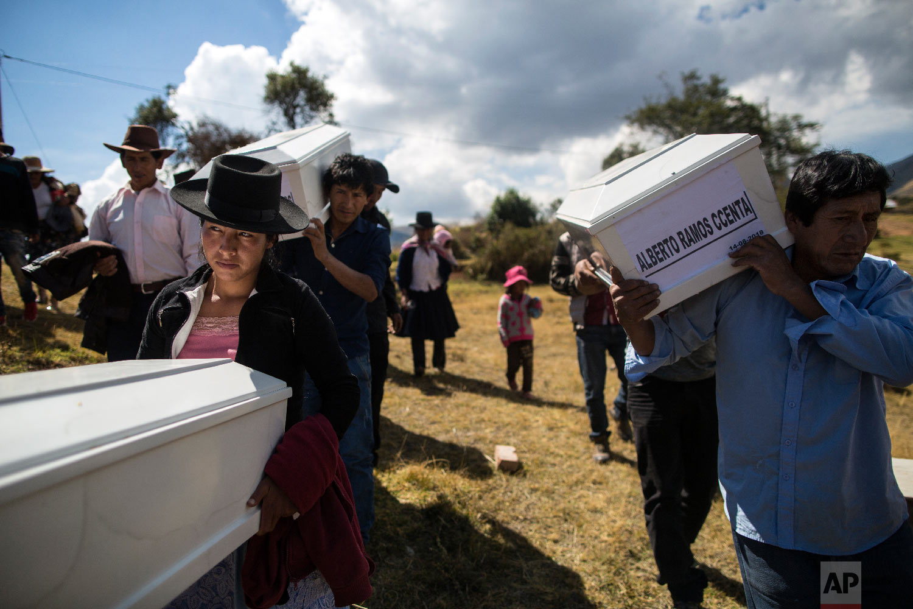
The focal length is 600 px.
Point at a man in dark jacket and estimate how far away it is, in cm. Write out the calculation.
Location: (381, 304)
Opposite edges: (375, 466), (381, 164)
Size in the image = √((381 − 375)² + (466 − 164)²) = 302 px
Real size ≈ 155.3 cm
Depth = focal length × real size ÷ size in the image = 600 × 155.3 ÷ 302 = 308.5 cm
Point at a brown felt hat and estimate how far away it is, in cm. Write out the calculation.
Location: (142, 142)
Opposite edges: (105, 144), (174, 150)
Size in the image = √((174 − 105)² + (150 − 144)²) = 69 px
Real size ≈ 31.7 cm
Depth = focal length × real size ÷ size in the image = 600 × 31.7 ÷ 69 = 275.7 cm
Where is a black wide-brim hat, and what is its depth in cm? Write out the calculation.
Location: (242, 197)
Opposite edges: (174, 186), (306, 215)
Size in the image = √((306 − 174)² + (215 − 186)²) = 135 px
Real size ≈ 34.2 cm
Depth = focal length × real size ÷ size in the image = 600 × 34.2 ÷ 135 = 152.0 cm
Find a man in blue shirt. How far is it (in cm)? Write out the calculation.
Location: (346, 301)
Opposite edges: (338, 158), (365, 539)
Size in the image = √((365 − 338)² + (539 − 158)²) = 382 px
Real size ≈ 144.5 cm
Depth = focal length × real size ÷ size in the image = 600 × 144.5 ÷ 382 = 227.0 cm
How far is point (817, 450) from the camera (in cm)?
146.1
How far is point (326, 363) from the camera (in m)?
1.502
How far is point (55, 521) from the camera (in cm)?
93.6
